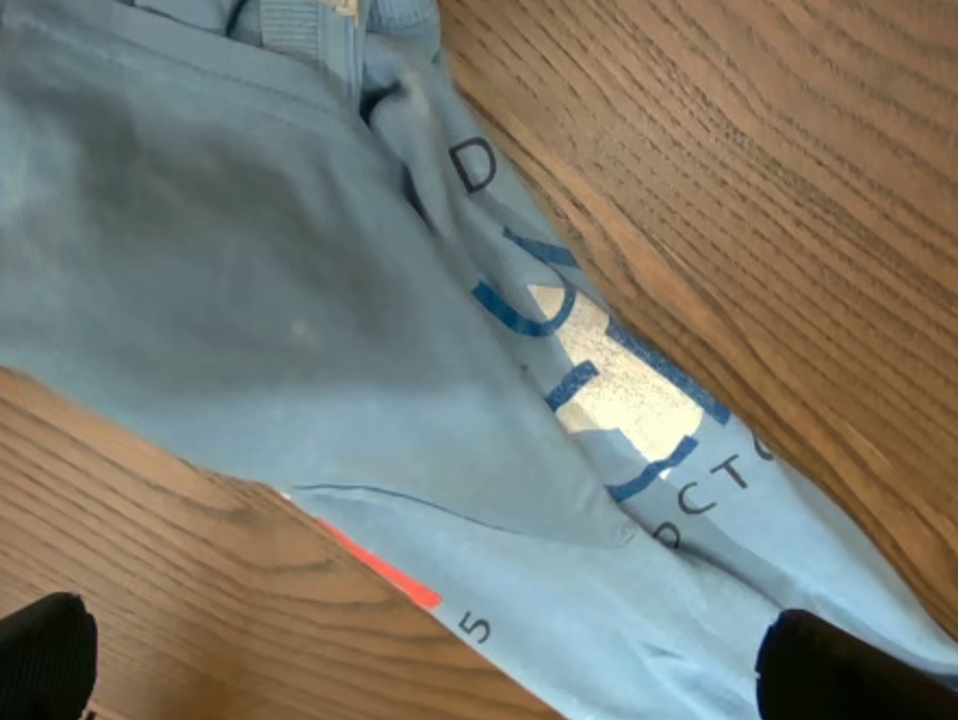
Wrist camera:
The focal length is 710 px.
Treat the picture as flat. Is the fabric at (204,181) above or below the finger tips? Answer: above
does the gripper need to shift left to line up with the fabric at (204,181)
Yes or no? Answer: yes
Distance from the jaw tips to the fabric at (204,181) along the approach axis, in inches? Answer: 5.6
